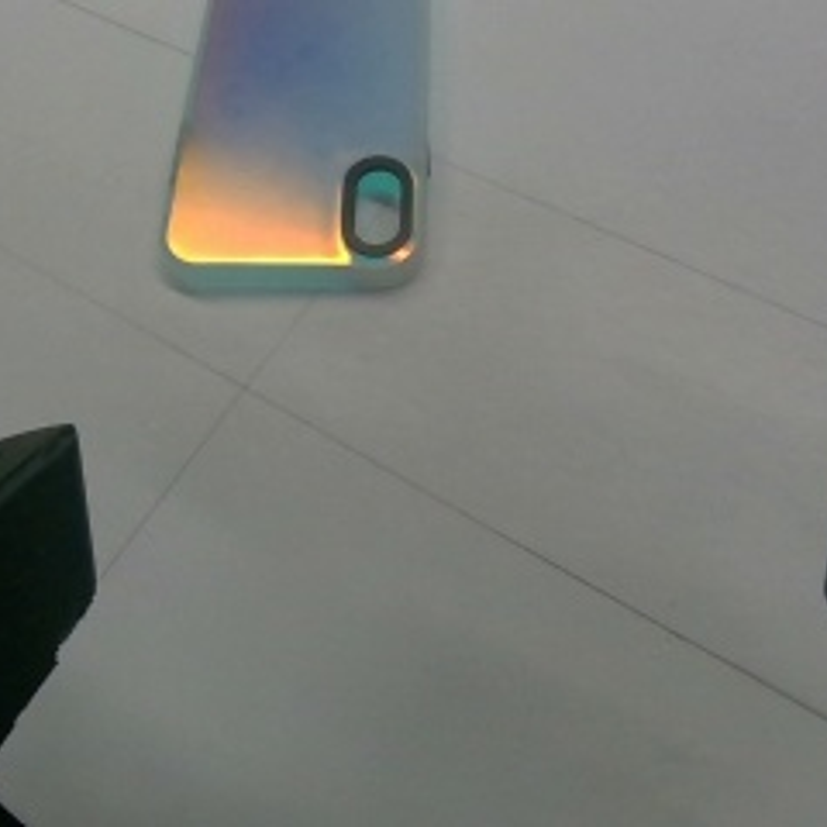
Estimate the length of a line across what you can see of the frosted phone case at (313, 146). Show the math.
Physical size ≈ 7.6 cm
Edge pixels: (180, 146), (425, 146)
Size in the image = 425 − 180 = 245 px
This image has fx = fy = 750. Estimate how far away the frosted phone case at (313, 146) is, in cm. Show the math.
Depth = focal length × physical size ÷ size in the image = 750 × 7.6 ÷ 245 = 23.3 cm
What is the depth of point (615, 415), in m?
0.19
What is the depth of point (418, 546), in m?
0.18
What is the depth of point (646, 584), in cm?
17.3
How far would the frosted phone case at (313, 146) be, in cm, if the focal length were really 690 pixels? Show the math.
Depth = focal length × physical size ÷ size in the image = 690 × 7.6 ÷ 245 = 21.4 cm
